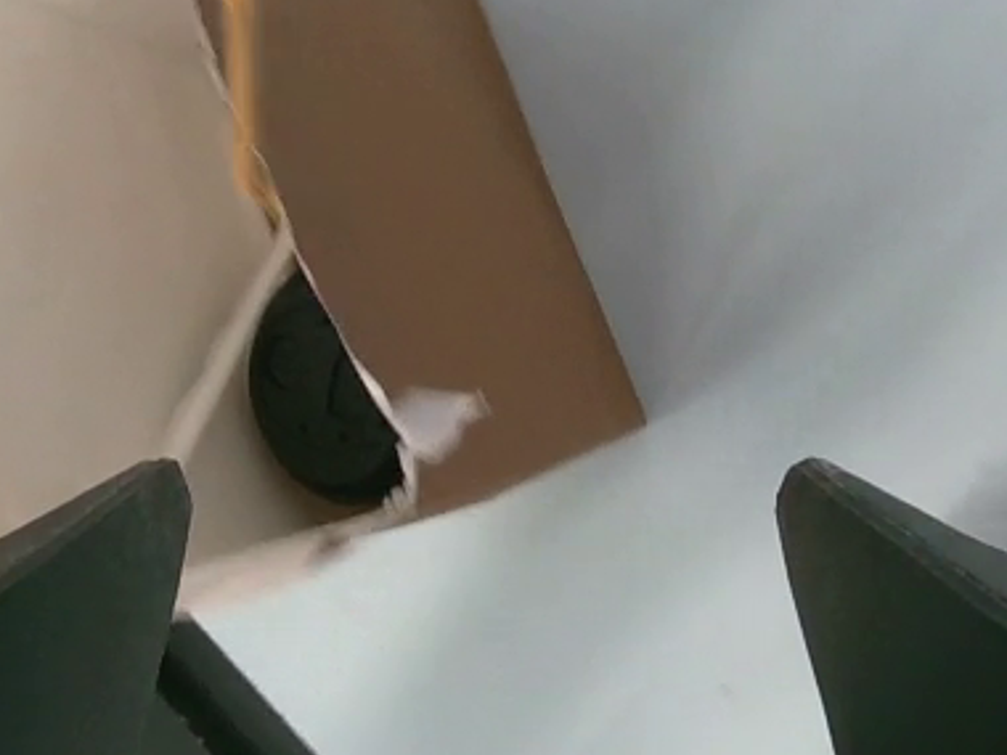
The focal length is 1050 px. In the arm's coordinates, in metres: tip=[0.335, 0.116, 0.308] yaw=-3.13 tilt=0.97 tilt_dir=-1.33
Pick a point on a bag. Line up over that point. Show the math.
Bag: pixel (19, 268)
Spot straight below the gripper: (709, 416)
Gap right in the picture ≈ -0.175 m
Gap up in the picture ≈ 0.046 m
Picture right, in the arm's axes = (cos(yaw), sin(yaw)) = (cos(-3.13), sin(-3.13)) = (-1.000, -0.012)
Picture up, in the arm's axes = (-sin(yaw), cos(yaw)) = (0.012, -1.000)
Move = gap right × picture right + gap up × picture up = -0.175 × (-1.000, -0.012) + 0.046 × (0.012, -1.000) = (0.176, -0.044) m
Goal = tip + move = (0.335, 0.116) + (0.176, -0.044) = (0.511, 0.072) m
Length of the move = √(0.176² + (-0.044)²) = 0.181 m
Lined up to begin with (within 0.02 m)? 0.181 ≥ 0.02, so no
